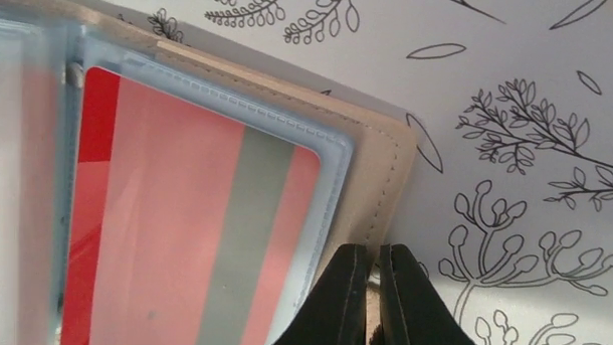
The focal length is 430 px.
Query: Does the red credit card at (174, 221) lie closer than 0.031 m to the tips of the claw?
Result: No.
